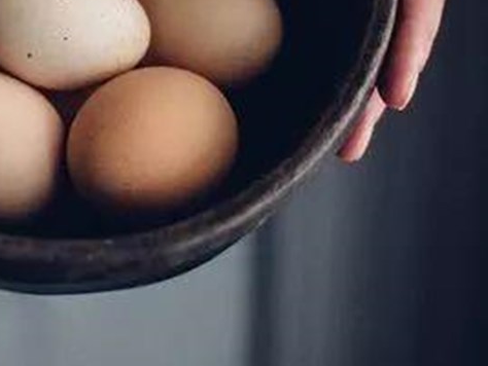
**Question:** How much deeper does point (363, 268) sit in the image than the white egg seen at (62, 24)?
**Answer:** Approximately 34.4 cm.

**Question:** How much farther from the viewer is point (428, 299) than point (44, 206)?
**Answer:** Approximately 34.8 cm.

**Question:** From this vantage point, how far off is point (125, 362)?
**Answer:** Approximately 117.7 cm.

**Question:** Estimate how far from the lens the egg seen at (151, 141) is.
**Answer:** Approximately 74.4 cm.

